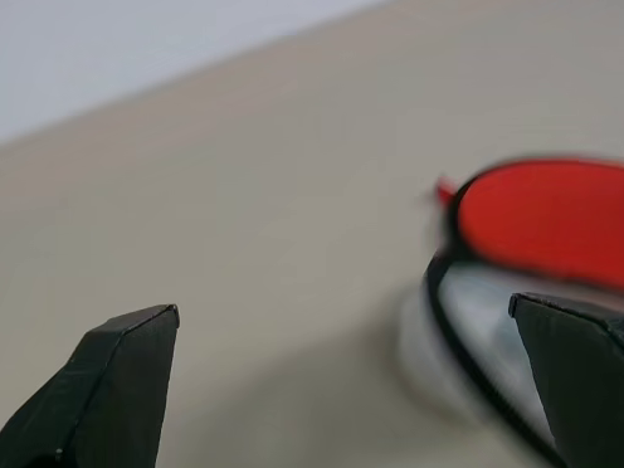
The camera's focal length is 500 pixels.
(1) Taking depth into account, what's the distance between point (49, 427) and point (66, 440)? I need it in mm. Digits only.
Solution: 4
(2) Give the 3D distance separating point (152, 422) and point (604, 330). I need it in mm. Digits only.
Solution: 75
(3) From point (67, 401), how far is point (102, 328)? I need it in mm. Digits only.
Solution: 18
(4) depth from camera for point (66, 440)
I need it in mm. Digits only.
Solution: 57
(5) Report the depth value at point (67, 401). I need it in mm. Digits only.
Solution: 62
(6) How far back from the lens is point (152, 422)? I need it in mm. Digits only.
Solution: 83
